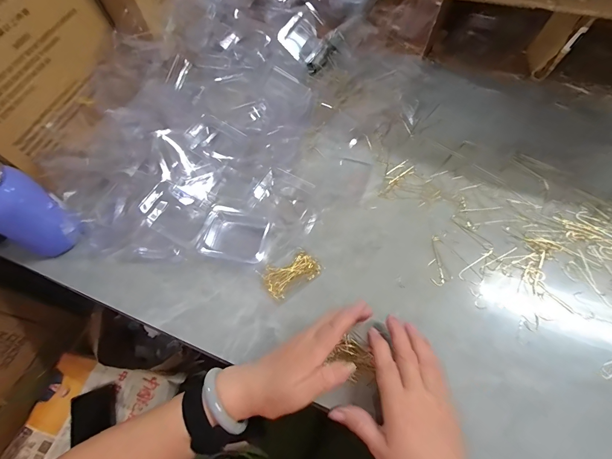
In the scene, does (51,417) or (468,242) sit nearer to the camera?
(468,242)

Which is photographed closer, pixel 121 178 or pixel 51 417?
pixel 121 178

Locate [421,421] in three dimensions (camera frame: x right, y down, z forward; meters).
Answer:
(0.106, 0.176, 0.301)

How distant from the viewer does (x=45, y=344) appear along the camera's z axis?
68.2 centimetres

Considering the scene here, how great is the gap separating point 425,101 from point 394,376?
0.445 m

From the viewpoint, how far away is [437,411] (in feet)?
1.017

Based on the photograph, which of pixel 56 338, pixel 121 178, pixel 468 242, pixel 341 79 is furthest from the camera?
pixel 56 338

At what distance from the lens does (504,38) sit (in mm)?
563

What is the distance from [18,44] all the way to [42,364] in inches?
24.05

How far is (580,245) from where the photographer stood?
0.410 metres

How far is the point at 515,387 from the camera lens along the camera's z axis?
0.347 meters

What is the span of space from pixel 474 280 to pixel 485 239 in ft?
0.197

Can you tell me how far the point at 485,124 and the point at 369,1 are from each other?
1.111 feet

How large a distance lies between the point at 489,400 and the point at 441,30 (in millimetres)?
617

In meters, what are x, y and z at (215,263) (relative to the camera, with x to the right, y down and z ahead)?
(-0.122, 0.046, 0.440)

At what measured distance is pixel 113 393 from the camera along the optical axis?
634 millimetres

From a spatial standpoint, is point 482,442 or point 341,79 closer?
point 482,442

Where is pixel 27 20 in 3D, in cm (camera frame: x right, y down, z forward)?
(-37.6, -28.2, 44.2)

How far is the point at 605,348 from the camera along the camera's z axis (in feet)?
1.164

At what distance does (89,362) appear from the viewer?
2.195 ft

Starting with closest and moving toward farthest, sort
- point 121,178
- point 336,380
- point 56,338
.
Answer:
point 336,380 < point 121,178 < point 56,338

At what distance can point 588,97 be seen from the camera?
20.93 inches

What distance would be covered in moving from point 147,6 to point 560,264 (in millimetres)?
711
